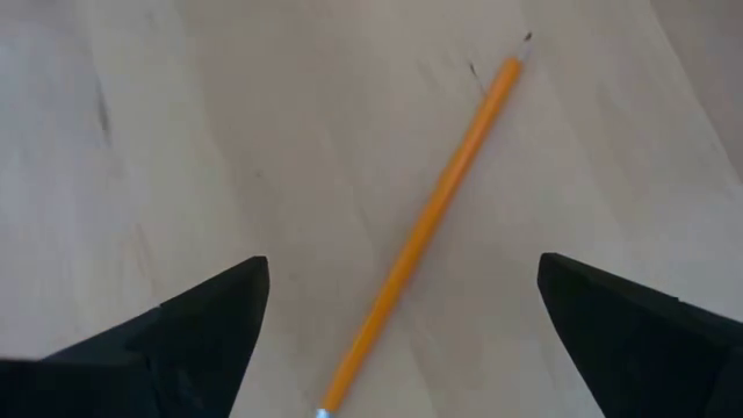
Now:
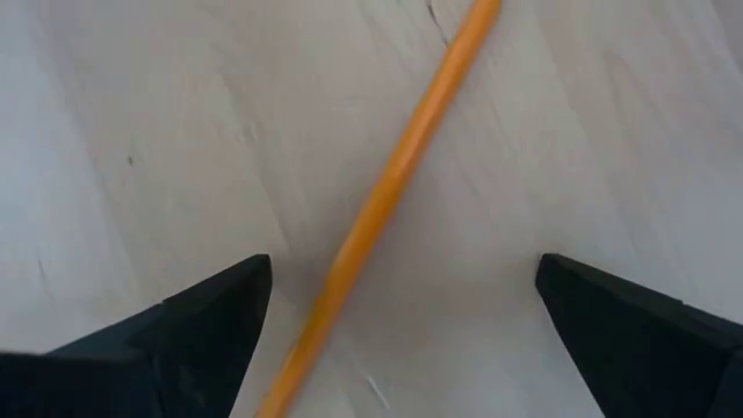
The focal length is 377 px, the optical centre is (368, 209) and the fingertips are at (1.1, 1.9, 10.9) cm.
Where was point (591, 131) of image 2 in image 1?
[592, 160]
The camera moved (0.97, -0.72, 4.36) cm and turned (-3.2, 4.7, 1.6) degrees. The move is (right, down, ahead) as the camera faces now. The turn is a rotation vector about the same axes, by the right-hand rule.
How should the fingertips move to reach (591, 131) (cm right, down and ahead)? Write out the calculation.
Same point in image 1: (592, 160)
Lens distortion: small
Without the rotation = (592, 160) rotated by (3.2, -4.7, -1.6) degrees = (552, 135)
Disparity in x = 552 - 591 = -39 px
Pixels from centre = 552 - 368 = 184 px
Depth = (focal length × move right - pixels from centre × move ahead) / disparity = (377 × 0.97 - 184 × 4.36) / (-39) = (365.69 - 802.24) / (-39) = -436.55 / (-39) = 11.2 cm
Right of the camera = (x - centre x) × depth / focal length = (591 - 368) × 11.2 / 377 = 6.6 cm
Down from the camera = (y - centre y) × depth / focal length = (131 - 209) × 11.2 / 377 = -2.3 cm
Offset = (right, down, depth) - fingertips = (6.6, -2.3, 11.2) - (1.1, 1.9, 10.9) = (5.5, -4.2, 0.3) cm
Between the fingers? no
